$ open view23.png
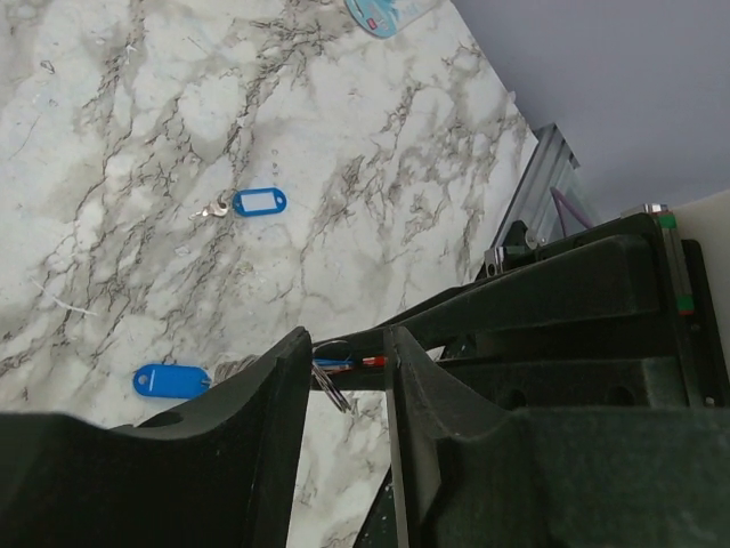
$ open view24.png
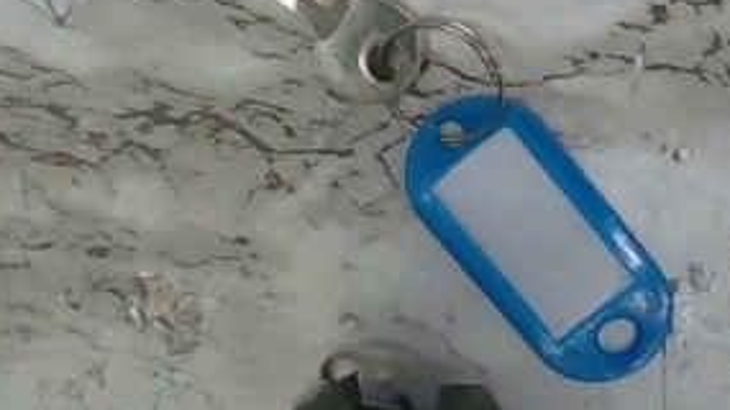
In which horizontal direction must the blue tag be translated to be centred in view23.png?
right

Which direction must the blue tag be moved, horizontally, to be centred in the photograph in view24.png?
left

